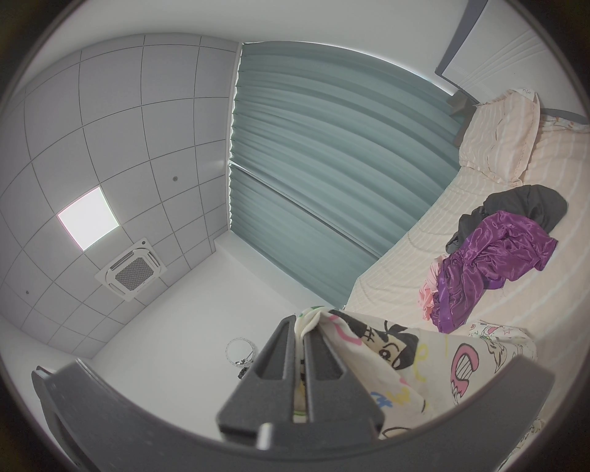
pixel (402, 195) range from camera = 52.0 in.
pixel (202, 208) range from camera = 97.7 in.
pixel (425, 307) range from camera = 19.3 in.
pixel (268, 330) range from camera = 104.3 in.
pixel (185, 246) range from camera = 101.9 in.
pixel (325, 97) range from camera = 46.9 in.
